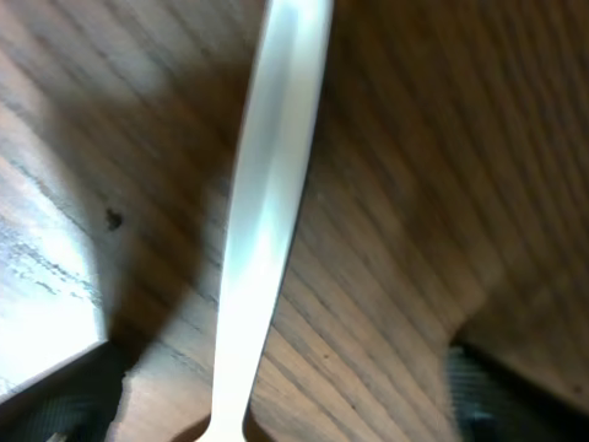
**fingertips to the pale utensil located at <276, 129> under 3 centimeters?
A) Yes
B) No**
B) No

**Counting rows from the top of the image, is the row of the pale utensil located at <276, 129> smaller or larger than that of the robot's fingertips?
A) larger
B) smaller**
B) smaller

